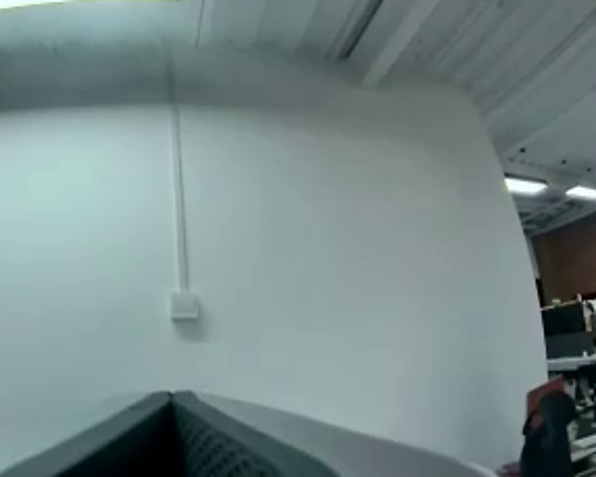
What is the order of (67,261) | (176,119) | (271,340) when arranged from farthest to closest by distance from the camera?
(176,119)
(271,340)
(67,261)

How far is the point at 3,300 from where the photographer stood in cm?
72.7

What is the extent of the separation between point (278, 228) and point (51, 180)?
0.916 meters

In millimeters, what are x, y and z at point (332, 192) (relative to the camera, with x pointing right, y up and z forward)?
(150, 195, 1413)

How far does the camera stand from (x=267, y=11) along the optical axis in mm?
1357

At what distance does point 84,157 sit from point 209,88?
2.183 feet

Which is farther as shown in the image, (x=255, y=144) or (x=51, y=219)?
(x=255, y=144)

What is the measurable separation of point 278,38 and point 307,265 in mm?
1186

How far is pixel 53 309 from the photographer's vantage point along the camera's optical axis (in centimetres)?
80.3

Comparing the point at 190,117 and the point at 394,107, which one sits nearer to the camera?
the point at 190,117

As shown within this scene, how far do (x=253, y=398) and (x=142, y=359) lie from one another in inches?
15.79

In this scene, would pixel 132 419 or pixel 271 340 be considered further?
pixel 271 340

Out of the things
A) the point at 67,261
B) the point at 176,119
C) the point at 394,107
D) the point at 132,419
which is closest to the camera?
the point at 132,419

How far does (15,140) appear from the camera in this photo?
0.891 metres

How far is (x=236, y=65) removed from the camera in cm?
145.6

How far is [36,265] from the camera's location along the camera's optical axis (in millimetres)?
813

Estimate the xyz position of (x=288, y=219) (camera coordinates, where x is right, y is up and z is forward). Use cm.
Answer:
(-3.5, 7.4, 127.8)

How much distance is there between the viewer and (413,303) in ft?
4.666

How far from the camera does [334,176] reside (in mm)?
1447

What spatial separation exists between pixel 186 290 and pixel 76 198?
21.53 inches

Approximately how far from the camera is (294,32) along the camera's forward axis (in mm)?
1522

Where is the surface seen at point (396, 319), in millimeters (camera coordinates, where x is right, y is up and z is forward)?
(419, -329, 1360)

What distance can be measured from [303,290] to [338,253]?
227mm
